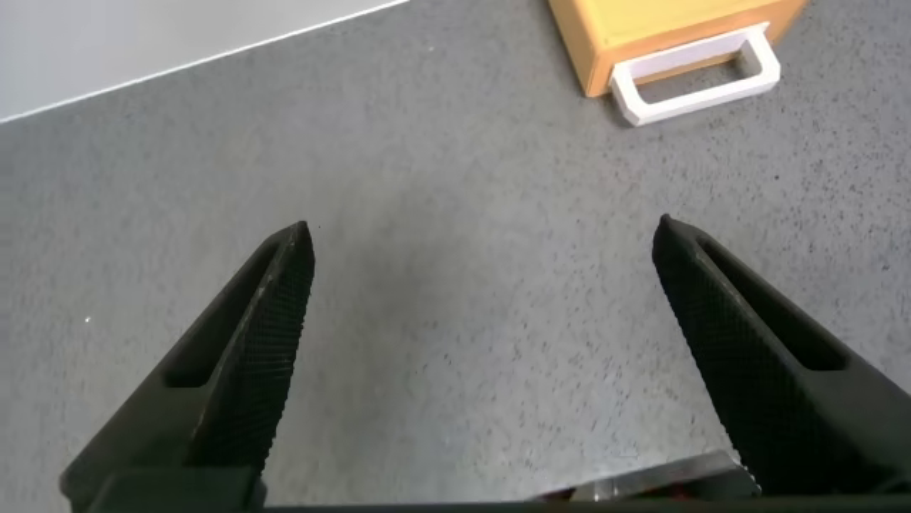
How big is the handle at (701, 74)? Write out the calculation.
Actual size ≈ 15.2 cm
Endpoints: (616, 98), (773, 54)
Apparent size = sqrt((773 - 616)^2 + (98 - 54)^2) = 163 px
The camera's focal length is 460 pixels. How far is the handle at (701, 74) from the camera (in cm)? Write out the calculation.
Depth = focal length * actual size / apparent size = 460 * 15.2 / 163 = 42.9 cm
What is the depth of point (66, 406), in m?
0.462
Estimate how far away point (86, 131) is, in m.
0.568
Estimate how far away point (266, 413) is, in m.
0.087
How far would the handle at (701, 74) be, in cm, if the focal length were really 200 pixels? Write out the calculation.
Depth = focal length * actual size / apparent size = 200 * 15.2 / 163 = 18.7 cm
